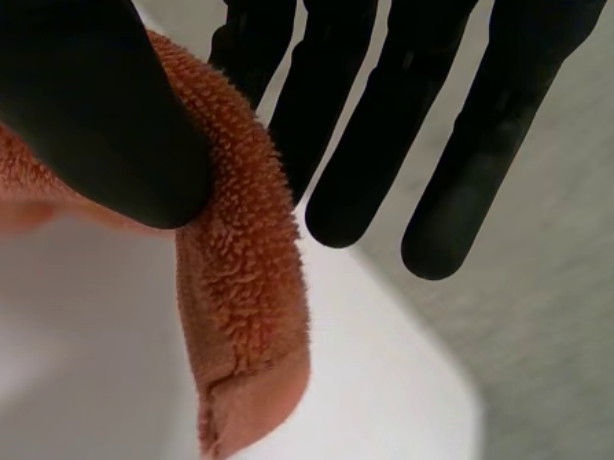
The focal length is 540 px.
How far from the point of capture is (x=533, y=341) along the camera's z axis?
2.039ft

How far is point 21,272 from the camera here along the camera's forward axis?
269mm

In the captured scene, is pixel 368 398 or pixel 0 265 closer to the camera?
pixel 0 265

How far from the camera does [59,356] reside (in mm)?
253

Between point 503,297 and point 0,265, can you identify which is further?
point 503,297

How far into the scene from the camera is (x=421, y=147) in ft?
2.016

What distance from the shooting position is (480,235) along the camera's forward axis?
616mm

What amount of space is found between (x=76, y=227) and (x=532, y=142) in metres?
0.460

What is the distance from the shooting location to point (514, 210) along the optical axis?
0.599 meters

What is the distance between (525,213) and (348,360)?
0.272m

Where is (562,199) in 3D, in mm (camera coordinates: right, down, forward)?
(264, -31, 582)

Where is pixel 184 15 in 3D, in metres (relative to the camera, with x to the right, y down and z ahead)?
(-0.150, -0.262, 0.667)

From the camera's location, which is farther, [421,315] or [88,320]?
[421,315]

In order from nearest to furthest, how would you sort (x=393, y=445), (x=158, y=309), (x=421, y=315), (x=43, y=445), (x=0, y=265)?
(x=43, y=445) < (x=0, y=265) < (x=158, y=309) < (x=393, y=445) < (x=421, y=315)

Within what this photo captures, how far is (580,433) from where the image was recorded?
2.056 ft

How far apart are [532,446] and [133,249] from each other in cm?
54.5

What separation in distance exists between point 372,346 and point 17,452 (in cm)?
35.7

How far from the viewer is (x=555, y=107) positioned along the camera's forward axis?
1.856ft

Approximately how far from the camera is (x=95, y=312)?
288mm

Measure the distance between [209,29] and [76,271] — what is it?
0.451 meters

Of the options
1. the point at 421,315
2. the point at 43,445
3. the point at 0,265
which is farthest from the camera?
the point at 421,315

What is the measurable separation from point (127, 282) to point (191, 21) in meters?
0.447

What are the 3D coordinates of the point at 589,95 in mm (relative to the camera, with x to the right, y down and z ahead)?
(275, -131, 554)
